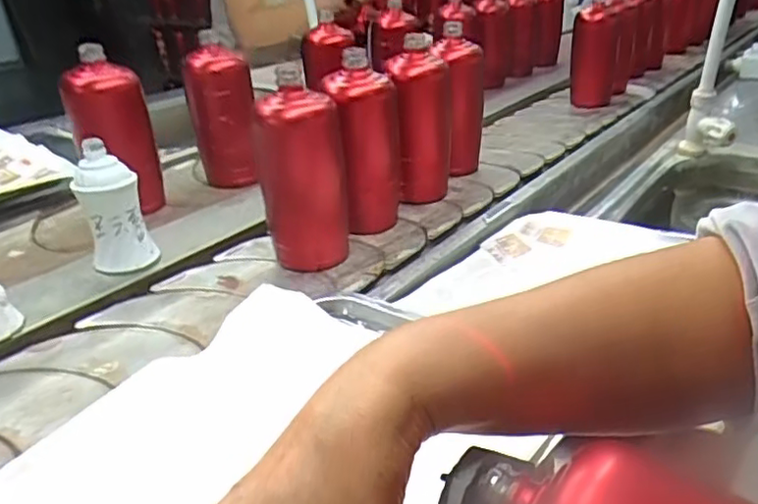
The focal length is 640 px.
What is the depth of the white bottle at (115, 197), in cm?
63.4
